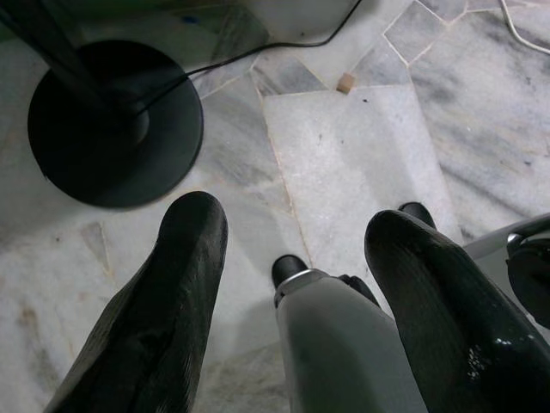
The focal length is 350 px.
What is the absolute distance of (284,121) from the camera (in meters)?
0.650

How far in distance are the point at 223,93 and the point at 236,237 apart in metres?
0.268

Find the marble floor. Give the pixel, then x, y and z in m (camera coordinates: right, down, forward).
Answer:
(344,164), at (0.124, -0.077, 0.651)

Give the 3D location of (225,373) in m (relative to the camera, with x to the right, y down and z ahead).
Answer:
(-0.092, 0.297, 0.617)

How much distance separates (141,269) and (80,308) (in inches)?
25.98

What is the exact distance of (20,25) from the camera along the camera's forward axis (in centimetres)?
33.9

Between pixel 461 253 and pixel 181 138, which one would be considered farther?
pixel 181 138

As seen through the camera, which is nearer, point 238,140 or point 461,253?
point 461,253

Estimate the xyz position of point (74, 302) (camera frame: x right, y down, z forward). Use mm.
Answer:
(-361, 171, 617)

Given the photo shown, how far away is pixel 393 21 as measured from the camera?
0.670 meters

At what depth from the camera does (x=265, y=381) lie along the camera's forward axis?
0.619 meters

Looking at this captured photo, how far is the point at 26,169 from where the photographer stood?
0.619 meters

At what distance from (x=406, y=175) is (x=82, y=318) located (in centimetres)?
64.5

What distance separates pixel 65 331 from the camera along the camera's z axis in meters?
0.615

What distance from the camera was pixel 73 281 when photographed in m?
0.618

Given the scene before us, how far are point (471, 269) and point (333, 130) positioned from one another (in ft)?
2.005

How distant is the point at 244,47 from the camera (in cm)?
65.0

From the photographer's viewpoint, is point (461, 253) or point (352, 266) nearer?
point (461, 253)
